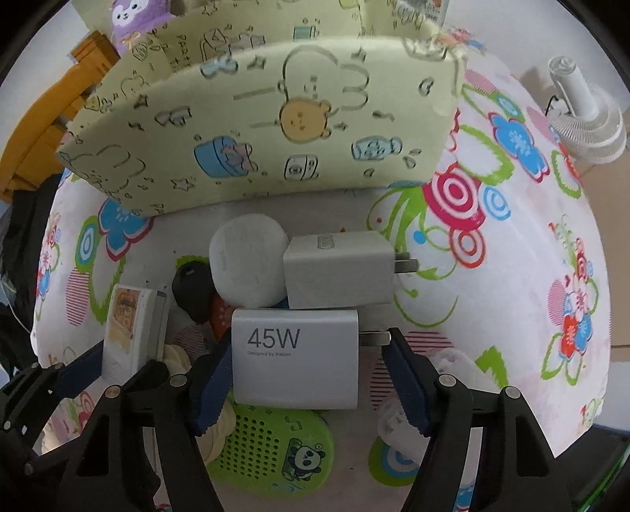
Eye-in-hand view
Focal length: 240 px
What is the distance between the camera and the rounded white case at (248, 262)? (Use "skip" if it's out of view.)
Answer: 12.1 cm.
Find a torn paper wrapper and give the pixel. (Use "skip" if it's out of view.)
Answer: skip
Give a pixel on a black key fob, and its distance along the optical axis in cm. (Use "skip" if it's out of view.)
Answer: (193, 294), 13.6 cm
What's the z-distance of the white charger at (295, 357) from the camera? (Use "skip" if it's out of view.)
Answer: 9.6 cm.
